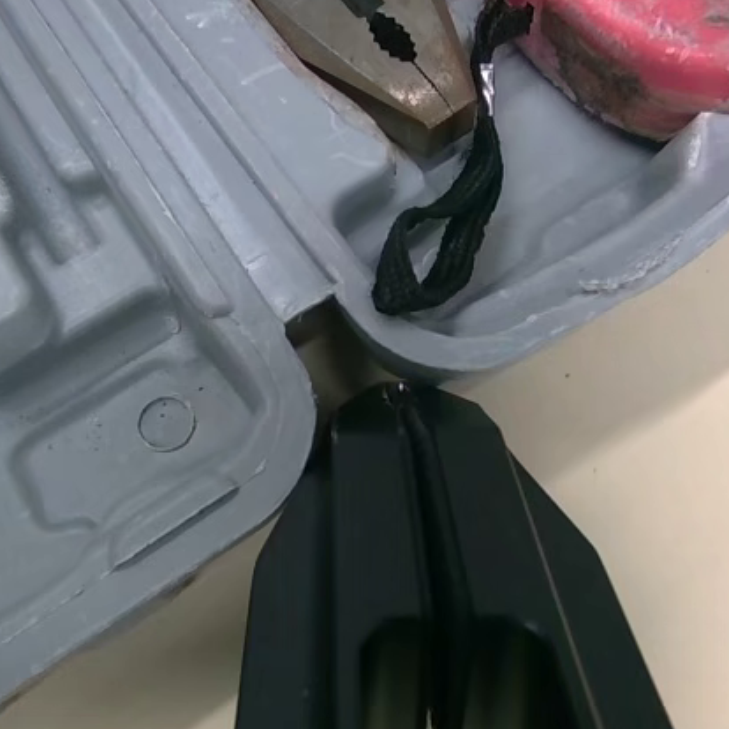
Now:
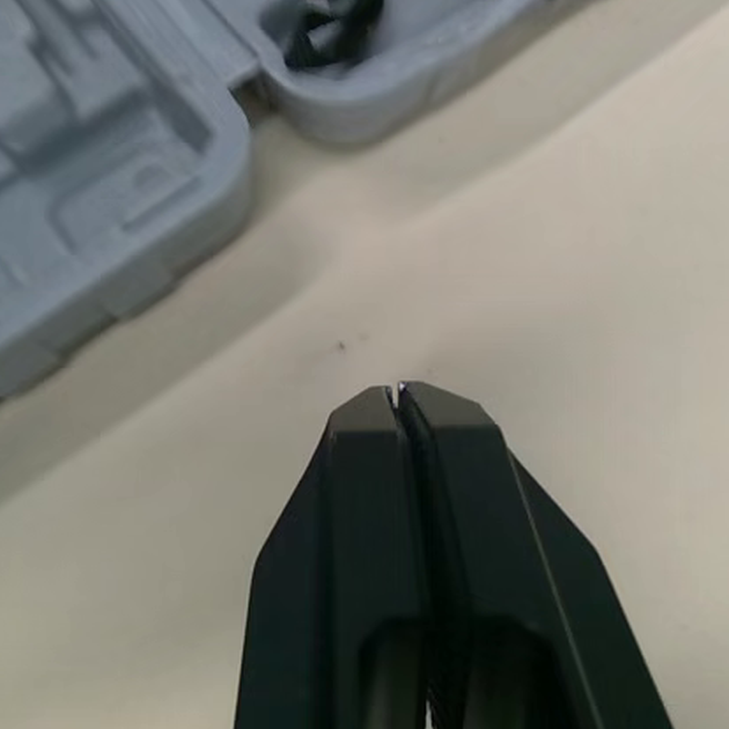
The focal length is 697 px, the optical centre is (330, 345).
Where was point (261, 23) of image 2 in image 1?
[336, 220]
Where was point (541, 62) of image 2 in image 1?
[711, 278]
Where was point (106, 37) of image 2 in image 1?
[112, 215]
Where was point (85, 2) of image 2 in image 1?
[85, 166]
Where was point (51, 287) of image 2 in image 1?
out of view
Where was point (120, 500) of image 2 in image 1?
out of view
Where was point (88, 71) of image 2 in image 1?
[83, 264]
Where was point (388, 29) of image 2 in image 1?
[501, 214]
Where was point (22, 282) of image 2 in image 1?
out of view
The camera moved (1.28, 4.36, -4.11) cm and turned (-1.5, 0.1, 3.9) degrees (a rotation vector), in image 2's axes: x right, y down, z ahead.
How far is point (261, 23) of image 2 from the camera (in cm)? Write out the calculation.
Same point in image 1: (336, 220)
Lens distortion: small
With the camera's turn undone = (336, 220) rotated by (1.5, -0.1, -3.9) degrees = (326, 201)
Parallax in y = 201 - 23 = 178 px
Pixels from centre = 201 - 345 = -144 px
Depth = (focal length * move down - pixels from centre * move ahead) / parallax = (697 * 4.36 - (-144) * (-4.11)) / 178 = (3038.92 - 591.84) / 178 = 2447.08 / 178 = 13.7 cm
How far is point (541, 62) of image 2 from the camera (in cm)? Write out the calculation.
Same point in image 1: (711, 278)
Lens distortion: small
With the camera's turn undone = (711, 278) rotated by (1.5, -0.1, -3.9) degrees = (705, 234)
Parallax in y = 234 - 62 = 172 px
Pixels from centre = 234 - 345 = -111 px
Depth = (focal length * move down - pixels from centre * move ahead) / parallax = (697 * 4.36 - (-111) * (-4.11)) / 172 = (3038.92 - 456.21) / 172 = 2582.71 / 172 = 15.0 cm
